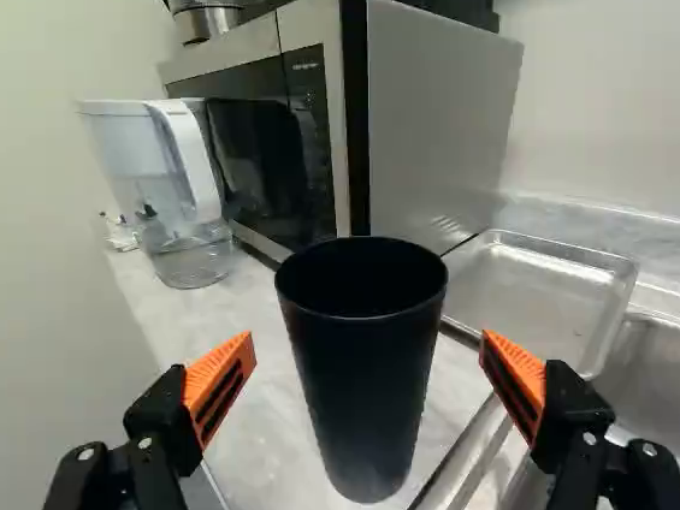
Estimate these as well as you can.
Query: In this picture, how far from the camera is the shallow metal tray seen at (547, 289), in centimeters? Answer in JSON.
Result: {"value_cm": 40.2}
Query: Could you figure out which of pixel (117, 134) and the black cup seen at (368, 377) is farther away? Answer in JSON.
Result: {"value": "pixel (117, 134)"}
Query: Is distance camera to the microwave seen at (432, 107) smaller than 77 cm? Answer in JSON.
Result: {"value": true}
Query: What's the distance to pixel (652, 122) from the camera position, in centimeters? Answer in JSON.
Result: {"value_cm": 37.7}
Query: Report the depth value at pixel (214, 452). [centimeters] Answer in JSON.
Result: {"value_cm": 23.6}
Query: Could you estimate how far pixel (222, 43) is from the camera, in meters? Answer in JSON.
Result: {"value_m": 0.369}
